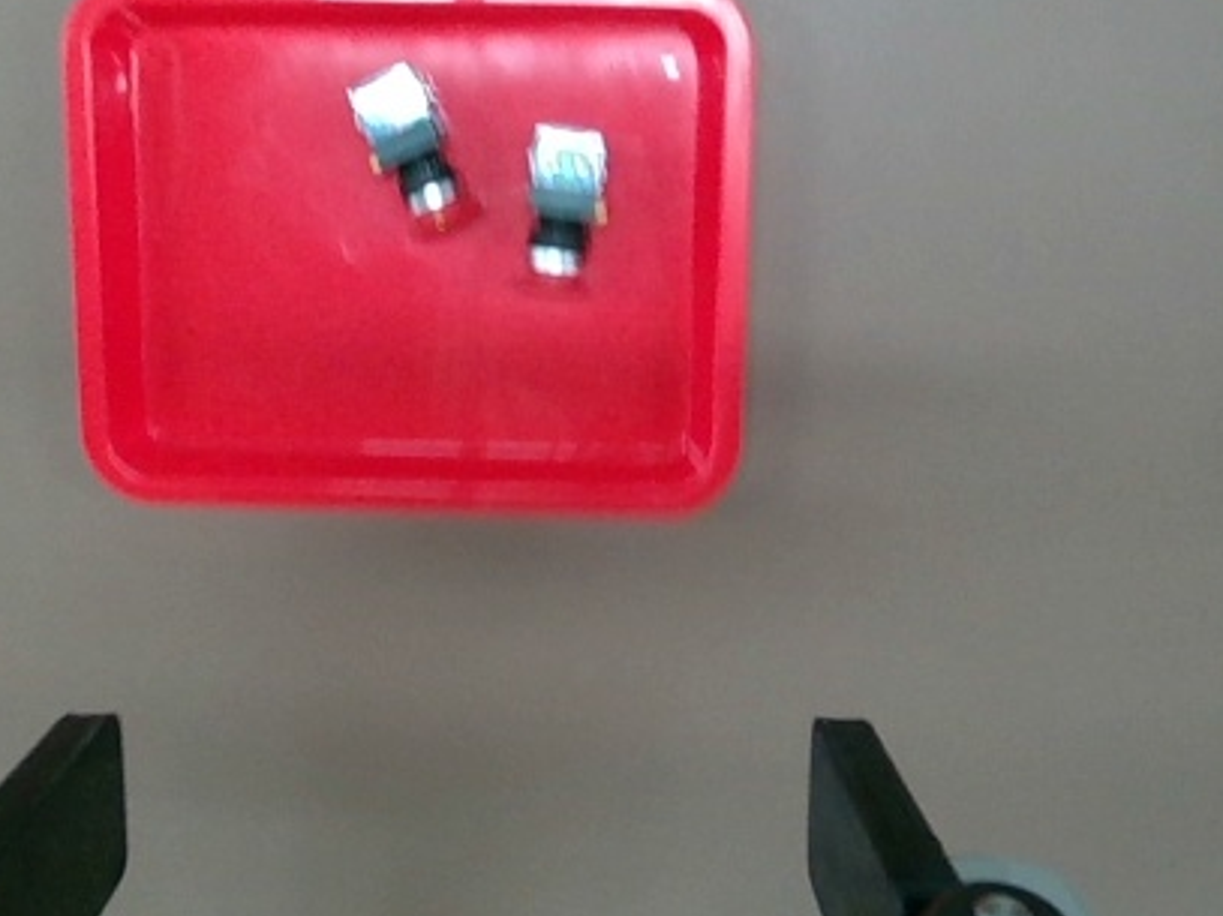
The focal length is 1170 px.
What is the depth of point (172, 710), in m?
0.663
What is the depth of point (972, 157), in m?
0.589
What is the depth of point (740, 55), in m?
0.564
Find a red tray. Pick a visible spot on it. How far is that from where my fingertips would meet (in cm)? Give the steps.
Where the fingertips would meet: pixel (471, 744), depth ≈ 16.4 cm
Red tray: pixel (289, 343), depth ≈ 61.9 cm
Ahead = object depth - fingertip depth = 61.9 - 16.4 = 45.5 cm
Right of the fingertips ≈ -12.5 cm
Down from the fingertips ≈ -4.1 cm
Distance = sqrt(ahead^2 + right^2 + down^2) = sqrt(45.5^2 + (-12.5)^2 + (-4.1)^2) = 47.4 cm
